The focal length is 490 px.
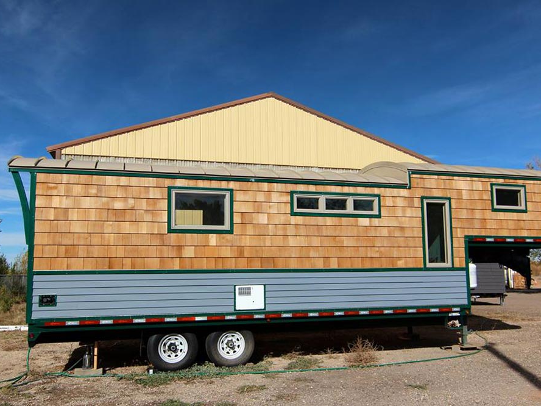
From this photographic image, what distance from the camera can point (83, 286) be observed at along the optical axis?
7.83 metres

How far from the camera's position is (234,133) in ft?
55.5

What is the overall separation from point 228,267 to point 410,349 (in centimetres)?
466

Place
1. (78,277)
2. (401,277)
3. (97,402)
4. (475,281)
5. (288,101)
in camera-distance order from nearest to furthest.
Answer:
(97,402) → (78,277) → (401,277) → (475,281) → (288,101)

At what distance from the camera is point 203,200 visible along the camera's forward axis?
28.9 feet

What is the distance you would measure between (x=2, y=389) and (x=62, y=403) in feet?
4.50

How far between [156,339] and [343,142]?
11914 millimetres

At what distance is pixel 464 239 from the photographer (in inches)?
390

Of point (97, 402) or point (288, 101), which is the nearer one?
point (97, 402)

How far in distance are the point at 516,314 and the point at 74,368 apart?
45.4 ft

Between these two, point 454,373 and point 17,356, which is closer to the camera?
point 454,373

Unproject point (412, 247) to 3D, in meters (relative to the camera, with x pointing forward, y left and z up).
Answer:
(9.62, -2.81, -0.89)

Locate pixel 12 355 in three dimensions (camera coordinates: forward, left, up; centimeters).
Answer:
(1004, 535, -317)

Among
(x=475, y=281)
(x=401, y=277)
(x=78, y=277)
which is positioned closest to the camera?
(x=78, y=277)

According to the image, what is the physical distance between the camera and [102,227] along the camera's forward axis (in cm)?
805

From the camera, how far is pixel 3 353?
1027 cm

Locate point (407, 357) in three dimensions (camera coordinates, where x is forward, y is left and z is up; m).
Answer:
(9.51, -2.69, -3.02)

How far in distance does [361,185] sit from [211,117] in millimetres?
8585

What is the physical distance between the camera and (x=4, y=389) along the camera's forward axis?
7.19 metres

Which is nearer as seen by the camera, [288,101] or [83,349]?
[83,349]

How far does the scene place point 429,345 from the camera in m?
10.8

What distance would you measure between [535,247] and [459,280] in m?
2.38

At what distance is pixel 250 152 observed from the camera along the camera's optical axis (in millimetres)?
17028
